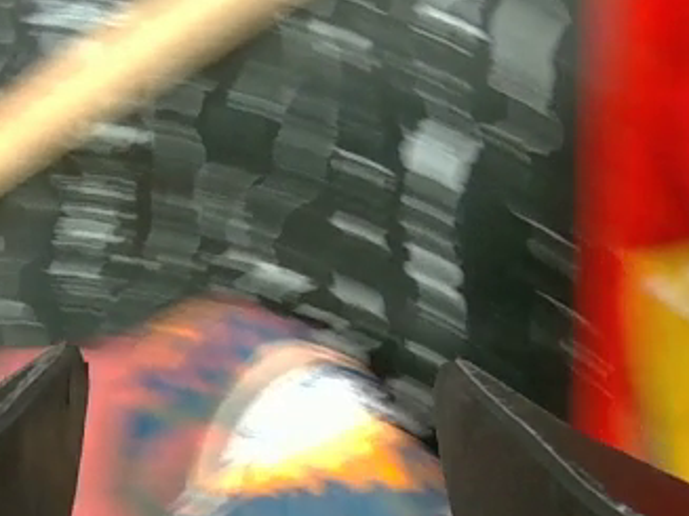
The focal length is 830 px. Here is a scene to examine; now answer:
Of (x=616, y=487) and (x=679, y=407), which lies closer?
(x=616, y=487)

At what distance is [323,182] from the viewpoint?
16.70 inches

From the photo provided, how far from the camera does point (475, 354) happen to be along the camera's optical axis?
39.9 cm

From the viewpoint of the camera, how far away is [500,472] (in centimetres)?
10.8

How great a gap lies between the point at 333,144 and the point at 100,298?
151 mm

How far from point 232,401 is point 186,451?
30 millimetres

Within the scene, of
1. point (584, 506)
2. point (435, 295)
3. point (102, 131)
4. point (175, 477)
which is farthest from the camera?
point (102, 131)

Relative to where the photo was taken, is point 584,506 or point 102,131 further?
point 102,131

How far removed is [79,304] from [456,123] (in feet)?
0.726

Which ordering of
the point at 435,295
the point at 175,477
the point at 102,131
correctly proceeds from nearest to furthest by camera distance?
the point at 175,477
the point at 435,295
the point at 102,131

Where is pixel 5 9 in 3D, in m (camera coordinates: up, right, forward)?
(0.149, -0.203, 0.477)

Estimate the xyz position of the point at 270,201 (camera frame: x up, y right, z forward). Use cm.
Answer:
(2.9, -3.9, 42.8)

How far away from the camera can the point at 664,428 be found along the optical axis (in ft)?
1.165

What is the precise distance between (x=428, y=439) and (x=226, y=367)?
10.6cm

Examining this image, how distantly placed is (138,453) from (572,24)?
28.7cm

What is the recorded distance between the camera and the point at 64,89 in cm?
42.8

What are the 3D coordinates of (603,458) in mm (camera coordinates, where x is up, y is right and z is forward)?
(-23, 30, 98)

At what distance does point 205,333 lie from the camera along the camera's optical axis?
35.7cm

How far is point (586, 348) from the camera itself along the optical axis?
0.390m

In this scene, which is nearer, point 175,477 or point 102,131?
point 175,477

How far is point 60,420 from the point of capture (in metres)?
0.128

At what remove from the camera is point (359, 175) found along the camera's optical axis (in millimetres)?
421

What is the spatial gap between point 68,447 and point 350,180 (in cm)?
30.1
